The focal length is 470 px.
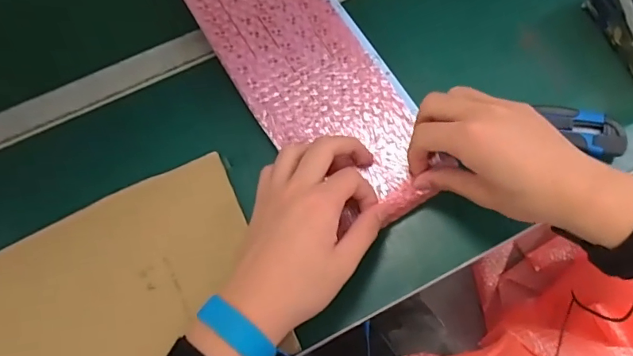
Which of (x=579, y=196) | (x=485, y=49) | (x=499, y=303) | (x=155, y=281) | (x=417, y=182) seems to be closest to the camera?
(x=579, y=196)

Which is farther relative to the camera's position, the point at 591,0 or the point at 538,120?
the point at 591,0

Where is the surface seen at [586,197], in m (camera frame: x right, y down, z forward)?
(0.178, 0.013, 0.285)

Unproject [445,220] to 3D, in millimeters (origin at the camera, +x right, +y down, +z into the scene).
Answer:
(114, 38, 401)

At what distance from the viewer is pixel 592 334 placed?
82.5 cm

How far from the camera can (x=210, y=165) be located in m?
0.449

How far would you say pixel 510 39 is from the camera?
0.464 meters

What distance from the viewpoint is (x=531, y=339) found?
2.139 feet

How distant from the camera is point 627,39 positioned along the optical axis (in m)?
0.406

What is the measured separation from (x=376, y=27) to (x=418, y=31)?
45 mm

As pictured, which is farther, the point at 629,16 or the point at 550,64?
the point at 550,64

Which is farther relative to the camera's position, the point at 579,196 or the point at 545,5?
the point at 545,5

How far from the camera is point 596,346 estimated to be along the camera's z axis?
2.222ft

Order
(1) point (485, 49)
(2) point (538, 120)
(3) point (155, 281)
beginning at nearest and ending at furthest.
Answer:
(2) point (538, 120)
(3) point (155, 281)
(1) point (485, 49)

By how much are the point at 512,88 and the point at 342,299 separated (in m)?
0.278

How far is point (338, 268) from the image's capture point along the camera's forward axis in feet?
1.127

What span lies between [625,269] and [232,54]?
0.382 metres

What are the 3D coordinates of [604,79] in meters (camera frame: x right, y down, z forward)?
(0.288, -0.099, 0.428)

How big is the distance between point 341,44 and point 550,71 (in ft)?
0.709

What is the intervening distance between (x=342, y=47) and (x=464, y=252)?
22.3 centimetres

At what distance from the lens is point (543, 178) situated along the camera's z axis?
0.293 m

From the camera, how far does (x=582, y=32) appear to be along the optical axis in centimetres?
44.1

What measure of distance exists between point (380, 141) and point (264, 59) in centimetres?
14.0
